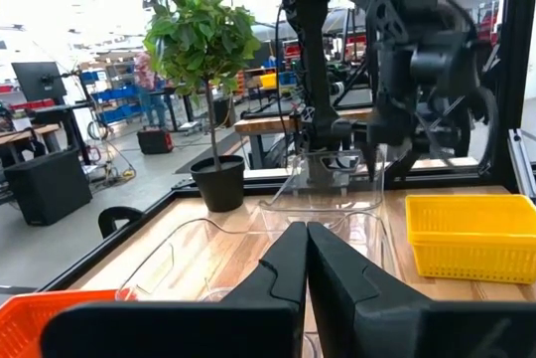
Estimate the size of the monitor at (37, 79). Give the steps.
Actual size ≈ 51.9 cm
Edges: (19, 82), (59, 77)
Size in the image = √((59 − 19)² + (82 − 77)²) = 40 px
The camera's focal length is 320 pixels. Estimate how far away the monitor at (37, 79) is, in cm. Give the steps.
Depth = focal length × actual size ÷ size in the image = 320 × 51.9 ÷ 40 = 415.2 cm
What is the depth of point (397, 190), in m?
0.717
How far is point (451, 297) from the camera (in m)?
0.389
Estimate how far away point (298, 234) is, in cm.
9.2
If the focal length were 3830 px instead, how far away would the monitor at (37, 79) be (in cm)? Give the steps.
Depth = focal length × actual size ÷ size in the image = 3830 × 51.9 ÷ 40 = 4969.4 cm
